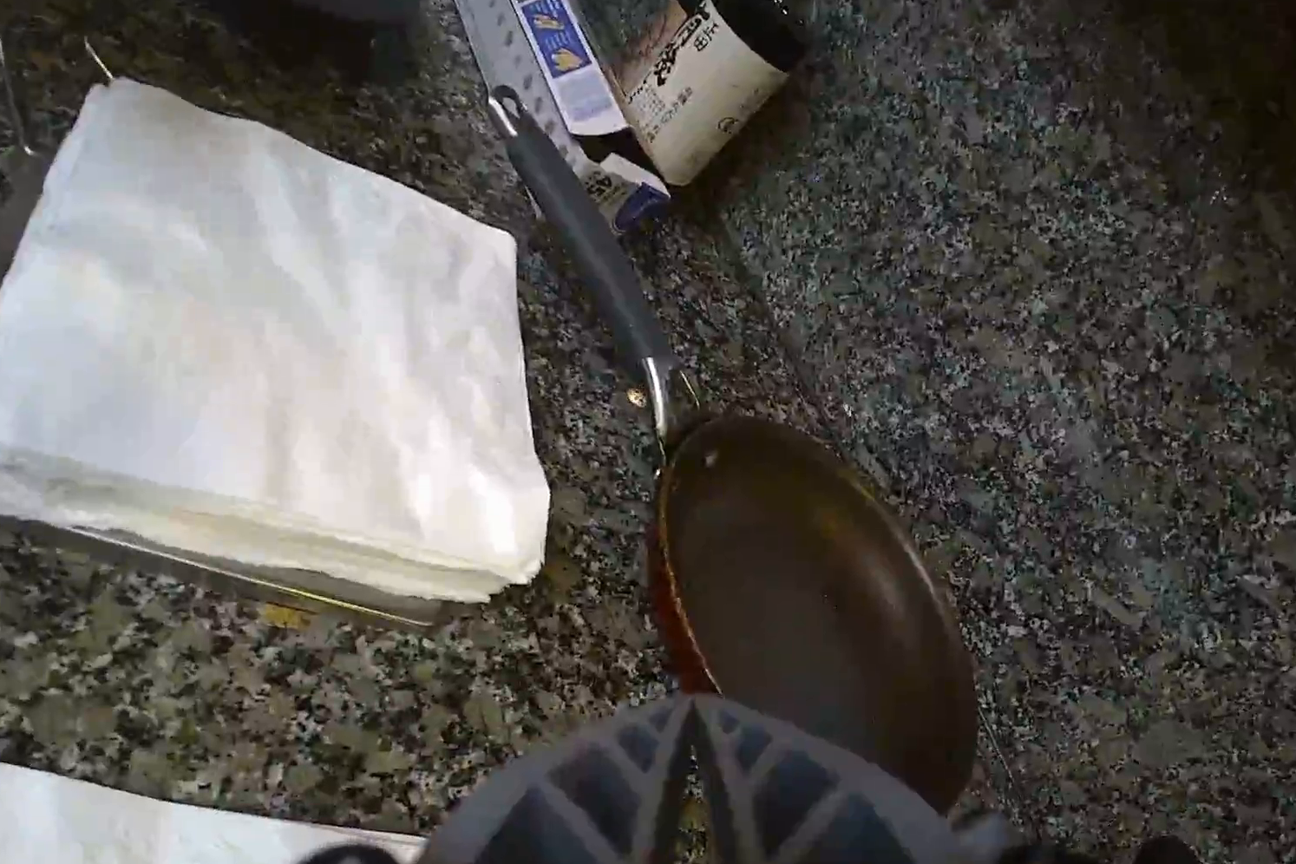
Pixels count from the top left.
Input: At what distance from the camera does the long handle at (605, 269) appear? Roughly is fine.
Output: 39 cm.
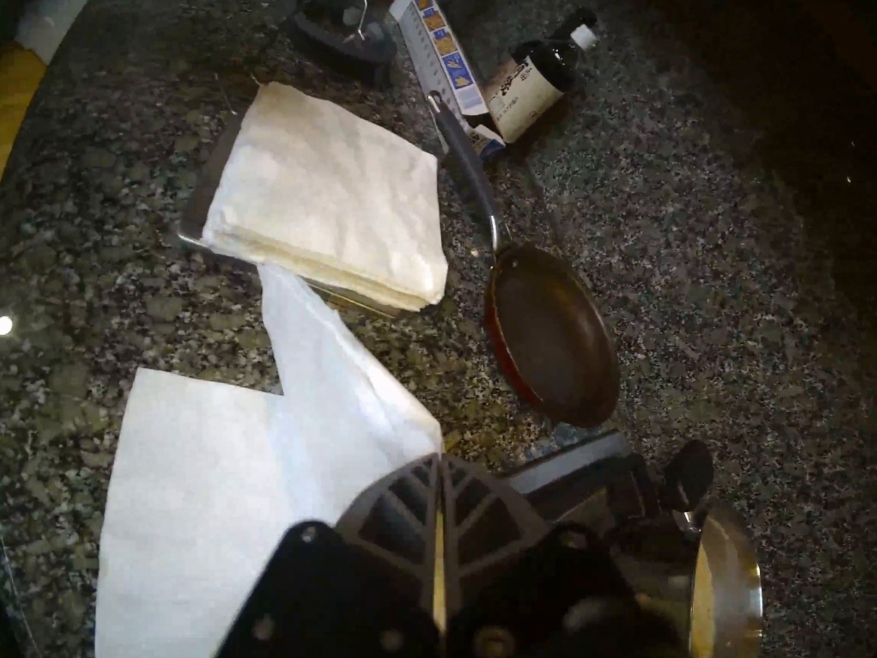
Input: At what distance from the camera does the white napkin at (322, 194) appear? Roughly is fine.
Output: 26 cm.
